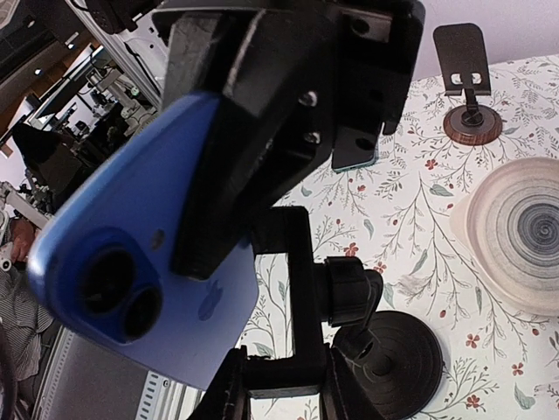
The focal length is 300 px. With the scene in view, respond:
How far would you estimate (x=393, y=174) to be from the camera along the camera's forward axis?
1.286 feet

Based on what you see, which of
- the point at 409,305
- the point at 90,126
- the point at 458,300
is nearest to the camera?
the point at 458,300

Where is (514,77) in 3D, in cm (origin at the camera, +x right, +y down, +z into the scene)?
(40.9, -22.8, 37.3)

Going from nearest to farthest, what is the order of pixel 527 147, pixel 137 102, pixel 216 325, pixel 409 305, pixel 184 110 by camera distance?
pixel 184 110 < pixel 216 325 < pixel 409 305 < pixel 527 147 < pixel 137 102

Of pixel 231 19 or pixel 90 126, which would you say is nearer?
pixel 231 19

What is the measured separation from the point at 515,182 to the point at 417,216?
0.432ft

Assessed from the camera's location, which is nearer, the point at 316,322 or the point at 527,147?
the point at 316,322

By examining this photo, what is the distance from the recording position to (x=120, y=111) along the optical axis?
3.10 m

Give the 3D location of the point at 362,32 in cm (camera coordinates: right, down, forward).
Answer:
(2.6, -5.6, 8.1)

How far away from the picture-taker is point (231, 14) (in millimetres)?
78

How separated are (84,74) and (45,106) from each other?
166 millimetres

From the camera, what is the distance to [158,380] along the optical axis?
359 millimetres

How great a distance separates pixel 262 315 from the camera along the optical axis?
35.6 centimetres

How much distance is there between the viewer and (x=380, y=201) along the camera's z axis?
375 mm

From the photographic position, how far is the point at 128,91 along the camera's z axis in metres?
1.16

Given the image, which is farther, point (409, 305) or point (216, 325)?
point (409, 305)

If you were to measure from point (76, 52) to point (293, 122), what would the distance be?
5493 mm

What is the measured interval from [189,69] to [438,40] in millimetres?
368

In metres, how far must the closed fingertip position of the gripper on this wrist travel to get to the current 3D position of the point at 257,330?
0.27

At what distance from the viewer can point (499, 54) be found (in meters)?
0.46

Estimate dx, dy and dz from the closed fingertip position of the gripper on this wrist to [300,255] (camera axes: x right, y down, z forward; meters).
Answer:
(0.006, -0.036, 0.009)

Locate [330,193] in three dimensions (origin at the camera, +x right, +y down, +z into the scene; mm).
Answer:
(73, -21, 429)

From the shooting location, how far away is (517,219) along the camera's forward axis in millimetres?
250

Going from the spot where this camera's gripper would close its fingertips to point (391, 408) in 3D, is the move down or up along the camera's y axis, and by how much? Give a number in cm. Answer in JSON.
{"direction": "down", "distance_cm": 12.7}

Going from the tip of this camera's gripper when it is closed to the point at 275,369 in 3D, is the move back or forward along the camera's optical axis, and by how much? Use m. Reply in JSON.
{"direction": "back", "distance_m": 0.019}

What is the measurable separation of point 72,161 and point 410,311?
3.13 metres

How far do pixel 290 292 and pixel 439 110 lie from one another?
45.3 centimetres
